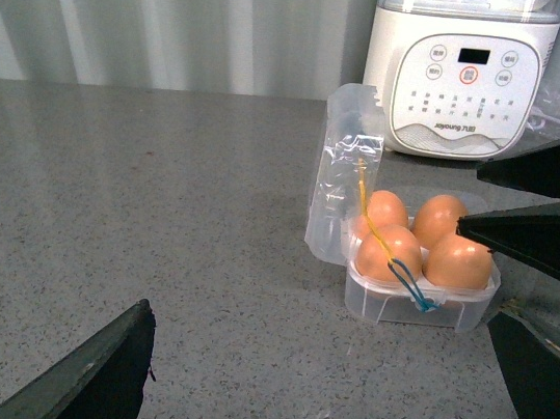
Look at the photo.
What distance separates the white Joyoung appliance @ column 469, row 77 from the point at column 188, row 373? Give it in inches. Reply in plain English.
The distance of the white Joyoung appliance @ column 469, row 77 from the point at column 188, row 373 is about 16.7 in.
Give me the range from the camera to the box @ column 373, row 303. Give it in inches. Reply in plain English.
Measured from the camera, the box @ column 373, row 303 is 10.8 in away.
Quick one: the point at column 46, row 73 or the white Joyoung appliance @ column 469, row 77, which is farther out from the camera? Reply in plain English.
Depth comparison of the white Joyoung appliance @ column 469, row 77 and the point at column 46, row 73: the farther is the point at column 46, row 73.
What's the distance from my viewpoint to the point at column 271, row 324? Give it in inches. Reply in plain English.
The point at column 271, row 324 lies at roughly 11.0 in from the camera.
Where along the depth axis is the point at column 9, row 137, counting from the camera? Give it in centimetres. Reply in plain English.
The depth of the point at column 9, row 137 is 55.1 cm.
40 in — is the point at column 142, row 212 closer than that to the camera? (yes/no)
yes
